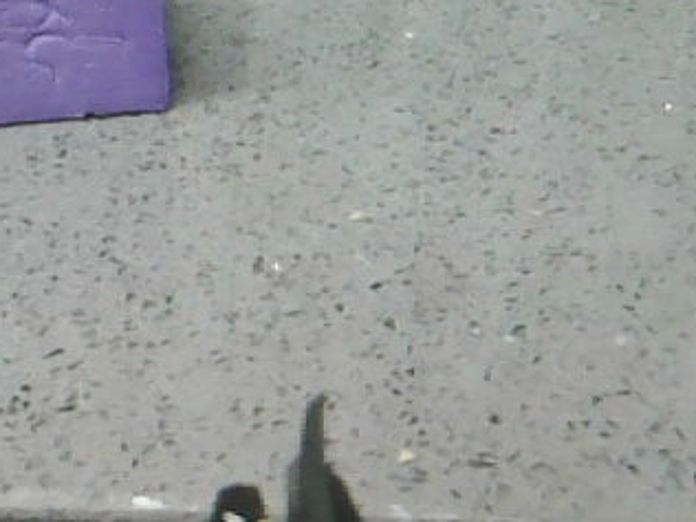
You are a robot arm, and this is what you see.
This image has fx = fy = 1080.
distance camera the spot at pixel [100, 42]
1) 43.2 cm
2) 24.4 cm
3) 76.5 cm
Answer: 2
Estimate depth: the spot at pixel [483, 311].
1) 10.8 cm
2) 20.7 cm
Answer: 2
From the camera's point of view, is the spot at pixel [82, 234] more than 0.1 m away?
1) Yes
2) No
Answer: 1
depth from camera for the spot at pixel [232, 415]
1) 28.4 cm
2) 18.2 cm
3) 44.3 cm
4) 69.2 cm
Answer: 2
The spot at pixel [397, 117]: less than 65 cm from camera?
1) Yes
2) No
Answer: 1
